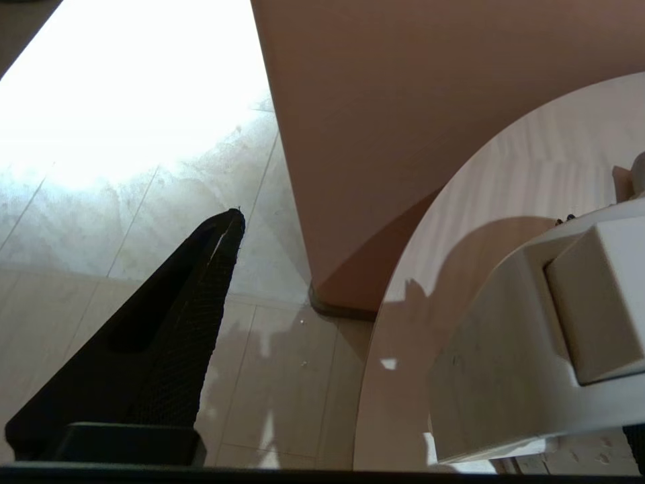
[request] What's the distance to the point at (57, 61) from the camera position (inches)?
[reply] 61.8
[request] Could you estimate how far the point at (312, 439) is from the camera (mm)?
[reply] 967
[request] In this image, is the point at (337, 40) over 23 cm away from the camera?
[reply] Yes
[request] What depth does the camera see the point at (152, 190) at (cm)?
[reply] 131.0
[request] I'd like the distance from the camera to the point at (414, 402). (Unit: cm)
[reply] 22.6
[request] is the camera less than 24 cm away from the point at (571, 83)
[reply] No
